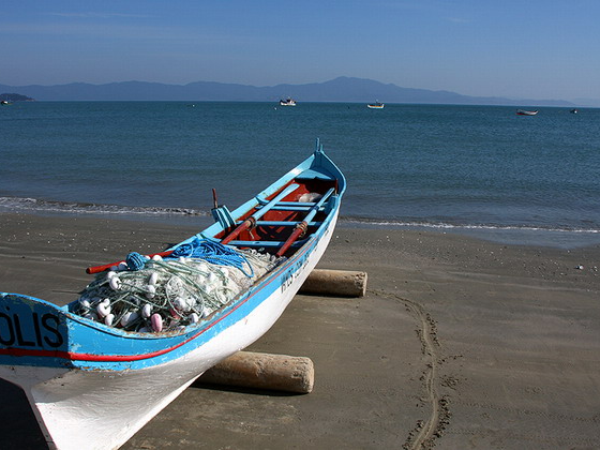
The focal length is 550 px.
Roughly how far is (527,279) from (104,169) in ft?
56.8

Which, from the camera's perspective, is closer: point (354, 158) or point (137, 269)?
point (137, 269)

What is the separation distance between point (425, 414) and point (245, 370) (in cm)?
169

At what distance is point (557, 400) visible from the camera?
5.35 metres

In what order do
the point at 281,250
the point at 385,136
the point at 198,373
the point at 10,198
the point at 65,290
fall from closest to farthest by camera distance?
the point at 198,373 < the point at 281,250 < the point at 65,290 < the point at 10,198 < the point at 385,136

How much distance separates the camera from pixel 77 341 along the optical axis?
10.6 ft

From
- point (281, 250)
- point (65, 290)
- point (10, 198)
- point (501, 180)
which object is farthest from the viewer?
point (501, 180)

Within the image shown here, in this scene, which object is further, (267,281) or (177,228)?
(177,228)

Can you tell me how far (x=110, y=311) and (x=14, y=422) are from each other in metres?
1.53

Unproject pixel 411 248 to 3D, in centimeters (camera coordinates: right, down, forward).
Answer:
(212, 44, 1042)

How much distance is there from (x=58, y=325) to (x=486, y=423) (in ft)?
12.4

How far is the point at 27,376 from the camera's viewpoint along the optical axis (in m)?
3.29

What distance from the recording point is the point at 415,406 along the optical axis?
5.12m

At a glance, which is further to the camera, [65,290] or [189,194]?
[189,194]

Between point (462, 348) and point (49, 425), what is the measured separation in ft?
14.9

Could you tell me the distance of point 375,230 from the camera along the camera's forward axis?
11905mm

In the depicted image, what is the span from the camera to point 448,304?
24.9 ft

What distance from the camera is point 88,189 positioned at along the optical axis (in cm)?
1757

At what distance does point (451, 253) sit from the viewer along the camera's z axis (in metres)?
10.1

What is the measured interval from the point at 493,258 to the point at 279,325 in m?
4.88

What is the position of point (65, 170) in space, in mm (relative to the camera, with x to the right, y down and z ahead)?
(-9155, -2116, 21113)

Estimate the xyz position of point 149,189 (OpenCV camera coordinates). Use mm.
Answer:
(-4856, -1158, 17489)

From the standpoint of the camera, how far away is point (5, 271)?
27.7 ft
